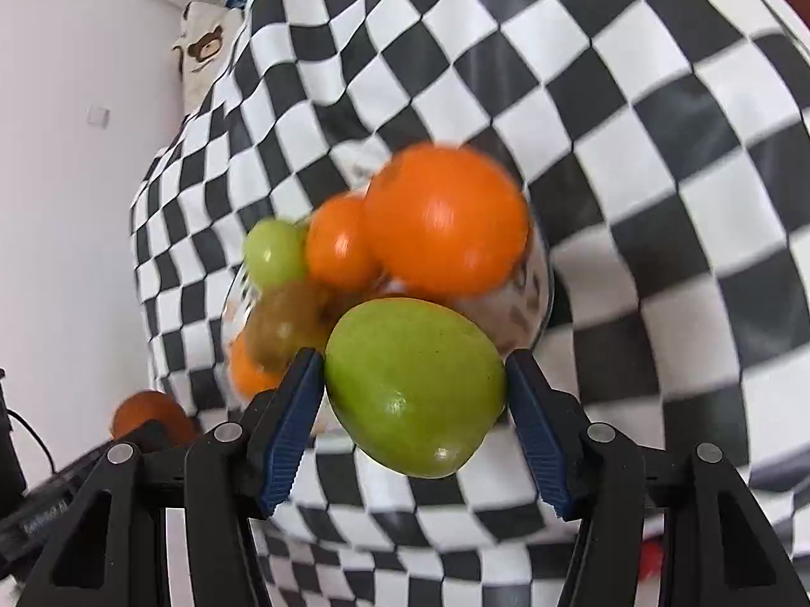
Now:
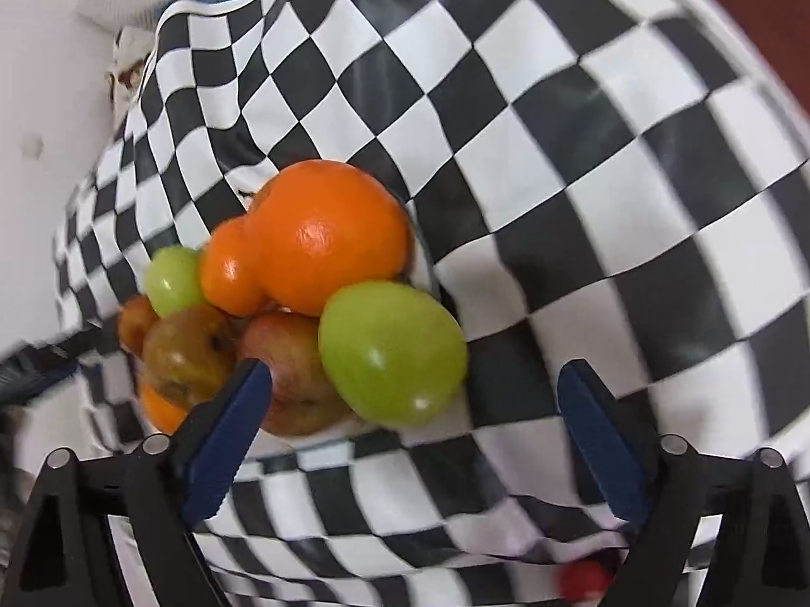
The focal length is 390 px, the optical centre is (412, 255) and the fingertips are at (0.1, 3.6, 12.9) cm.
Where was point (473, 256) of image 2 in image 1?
[588, 245]
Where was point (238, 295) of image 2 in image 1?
[349, 270]
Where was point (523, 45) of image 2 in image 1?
[641, 48]
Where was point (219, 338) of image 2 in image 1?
[328, 311]
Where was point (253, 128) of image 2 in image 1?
[360, 105]
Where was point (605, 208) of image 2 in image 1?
[712, 209]
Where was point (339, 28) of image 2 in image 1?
[453, 13]
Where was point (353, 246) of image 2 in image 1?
[479, 231]
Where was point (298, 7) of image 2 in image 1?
out of view
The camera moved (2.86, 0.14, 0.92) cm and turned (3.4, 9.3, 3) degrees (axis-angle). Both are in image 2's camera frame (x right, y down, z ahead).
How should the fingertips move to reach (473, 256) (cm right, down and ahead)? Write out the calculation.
Same point in image 1: (588, 245)
Lens distortion: too large to triangulate
Estimated depth ~ 18.3 cm
Right of the camera = (x - centre x) * depth / focal length = (473 - 412) * 18.3 / 390 = 2.9 cm
Down from the camera = (y - centre y) * depth / focal length = (256 - 255) * 18.3 / 390 = 0.0 cm
Offset = (right, down, depth) - fingertips = (2.9, 0.0, 18.3) - (0.1, 3.6, 12.9) = (2.8, -3.6, 5.4) cm
Would closing now pinch that exact spot? no
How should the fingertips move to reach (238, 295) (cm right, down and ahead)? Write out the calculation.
Same point in image 1: (349, 270)
Lens distortion: too large to triangulate
Estimated depth ~ 20.8 cm
Right of the camera ~ -10.0 cm
Down from the camera ~ 2.3 cm
Offset = (right, down, depth) - fingertips = (-10.0, 2.3, 20.8) - (0.1, 3.6, 12.9) = (-10.1, -1.3, 7.9) cm
Would closing now pinch that exact spot? no
